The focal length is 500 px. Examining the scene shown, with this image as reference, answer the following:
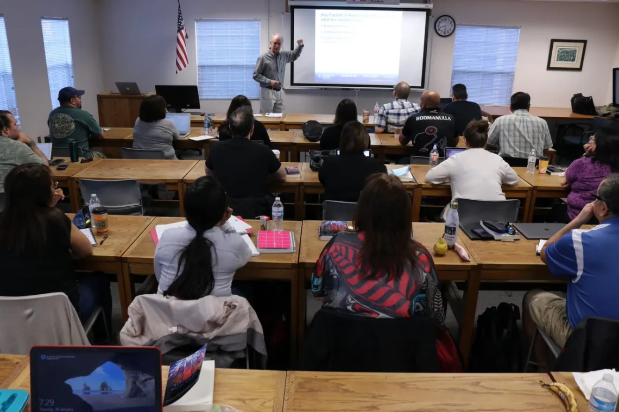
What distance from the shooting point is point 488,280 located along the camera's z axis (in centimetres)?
266

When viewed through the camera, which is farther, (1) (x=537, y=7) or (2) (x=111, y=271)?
(1) (x=537, y=7)

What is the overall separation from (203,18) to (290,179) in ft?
18.8

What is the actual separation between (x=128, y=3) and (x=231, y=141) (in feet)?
21.1

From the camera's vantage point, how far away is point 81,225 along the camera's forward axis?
288 cm

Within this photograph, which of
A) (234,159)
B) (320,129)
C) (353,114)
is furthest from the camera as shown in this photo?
(320,129)

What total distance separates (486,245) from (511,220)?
0.84 metres

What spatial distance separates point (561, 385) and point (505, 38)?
843 cm

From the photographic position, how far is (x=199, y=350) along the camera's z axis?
156 centimetres

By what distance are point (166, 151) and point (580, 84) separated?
7564 millimetres

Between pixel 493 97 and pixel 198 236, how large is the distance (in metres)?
8.32

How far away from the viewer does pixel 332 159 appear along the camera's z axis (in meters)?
3.58

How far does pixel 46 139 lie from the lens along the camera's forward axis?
6.84m

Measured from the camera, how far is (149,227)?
2.92m

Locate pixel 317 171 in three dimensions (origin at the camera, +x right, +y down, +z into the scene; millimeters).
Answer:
(68, -296, 4297)

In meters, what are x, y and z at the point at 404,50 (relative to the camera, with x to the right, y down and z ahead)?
(1.65, -2.69, 8.60)

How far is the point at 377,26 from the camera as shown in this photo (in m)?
8.45

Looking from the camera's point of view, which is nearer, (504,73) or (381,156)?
(381,156)

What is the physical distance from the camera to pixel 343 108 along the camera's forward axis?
15.4 feet

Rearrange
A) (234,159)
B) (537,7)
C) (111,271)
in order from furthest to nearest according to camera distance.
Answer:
(537,7) → (234,159) → (111,271)

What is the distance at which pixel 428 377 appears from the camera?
163 centimetres

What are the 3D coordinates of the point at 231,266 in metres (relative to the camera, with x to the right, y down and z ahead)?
(-0.34, 0.26, 2.15)
